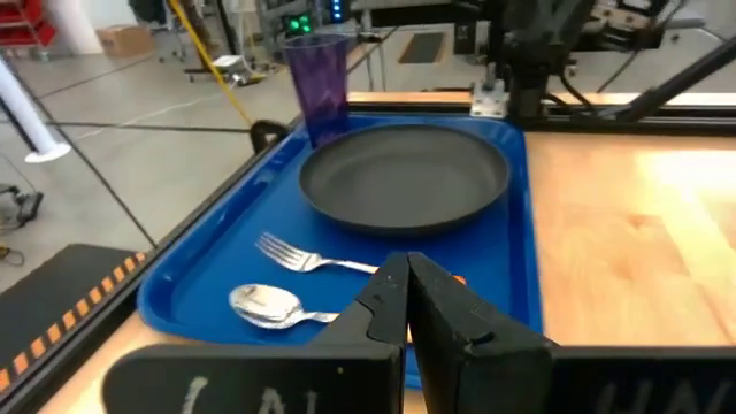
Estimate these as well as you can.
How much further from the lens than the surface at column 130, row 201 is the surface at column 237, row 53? Estimated 2.41 m.
